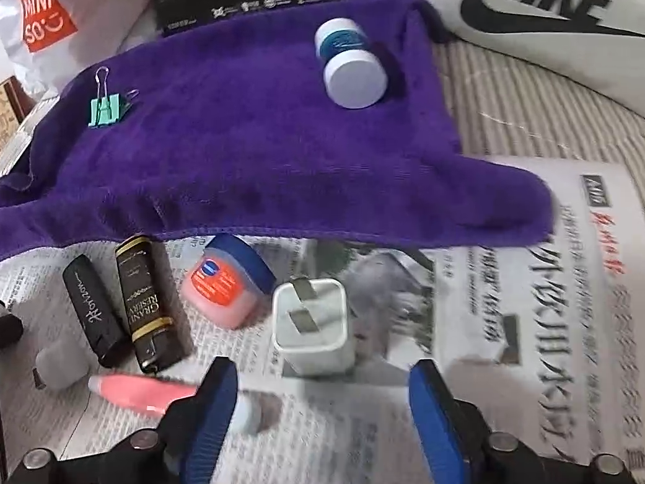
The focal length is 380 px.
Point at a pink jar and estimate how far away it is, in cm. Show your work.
Pixel: (230, 279)
Edges: (202, 313), (255, 250)
Span in pixels = √((255 - 202)² + (313 - 250)²) = 82 px
Actual span ≈ 3.5 cm
Depth = focal length × actual span / span in pixels = 380 × 3.5 / 82 = 16.2 cm
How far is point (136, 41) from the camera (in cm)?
37.0
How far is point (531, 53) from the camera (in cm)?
21.9
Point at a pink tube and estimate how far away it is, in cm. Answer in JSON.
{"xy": [144, 394], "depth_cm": 14.4}
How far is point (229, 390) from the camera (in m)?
0.105
